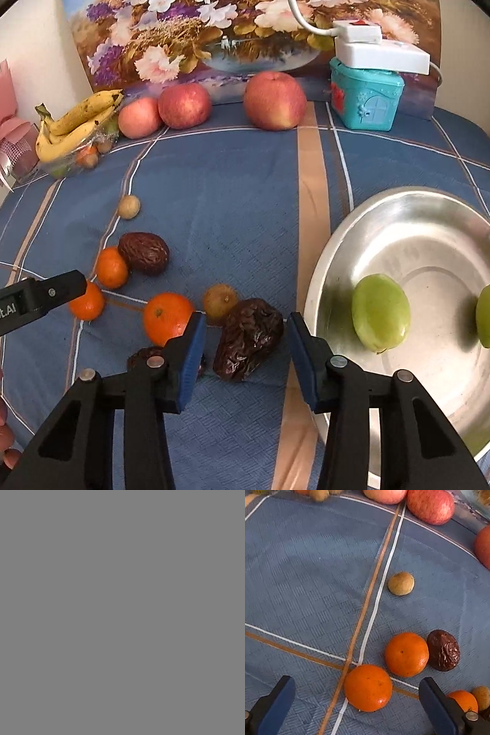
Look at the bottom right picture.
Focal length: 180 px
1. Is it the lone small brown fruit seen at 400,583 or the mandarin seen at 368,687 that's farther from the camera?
the lone small brown fruit
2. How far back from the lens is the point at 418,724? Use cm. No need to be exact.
~14 centimeters
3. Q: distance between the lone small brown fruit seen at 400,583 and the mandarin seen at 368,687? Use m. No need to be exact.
~0.10 meters
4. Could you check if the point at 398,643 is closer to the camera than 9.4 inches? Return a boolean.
true
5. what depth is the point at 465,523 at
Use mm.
~291 millimeters
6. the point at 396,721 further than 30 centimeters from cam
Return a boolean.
false
